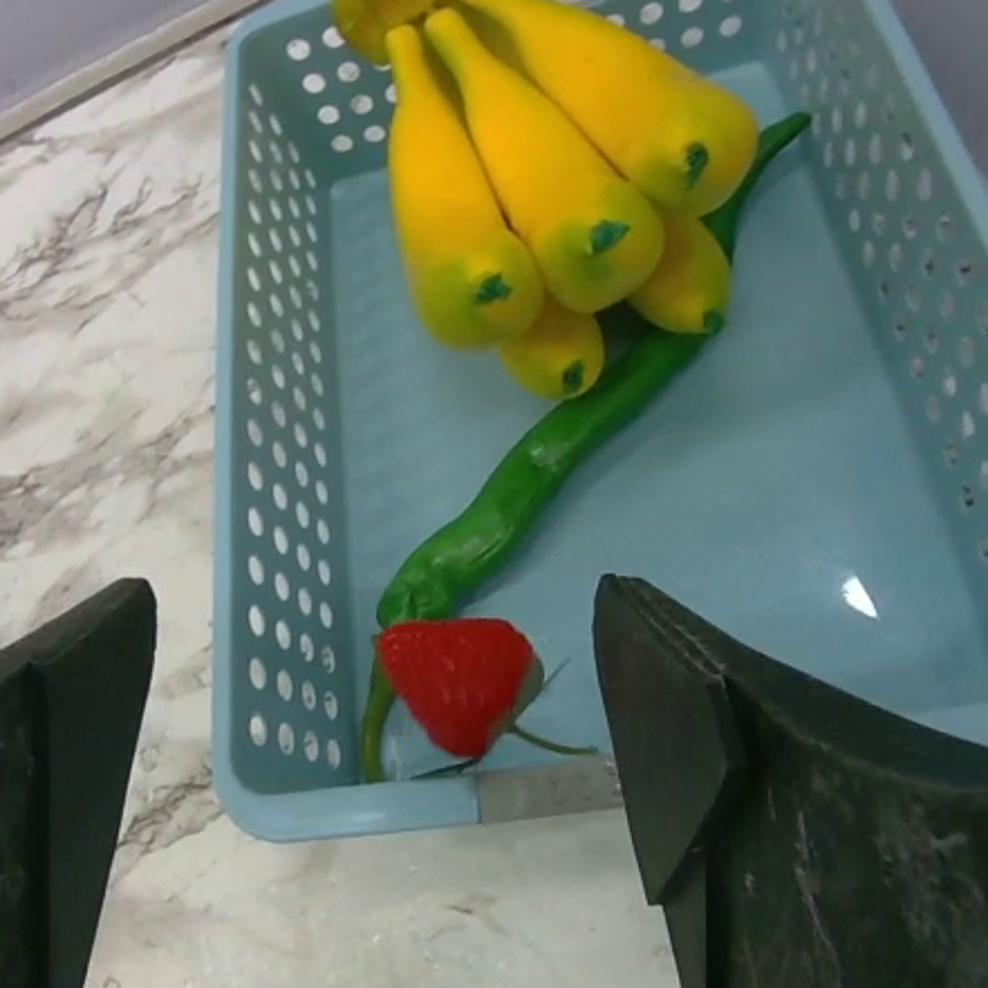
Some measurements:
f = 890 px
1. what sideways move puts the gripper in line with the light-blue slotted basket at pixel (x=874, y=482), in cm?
15.2 centimetres to the right, approximately.
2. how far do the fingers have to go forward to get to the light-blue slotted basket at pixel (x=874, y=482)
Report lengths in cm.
That'd be 9.1 centimetres.
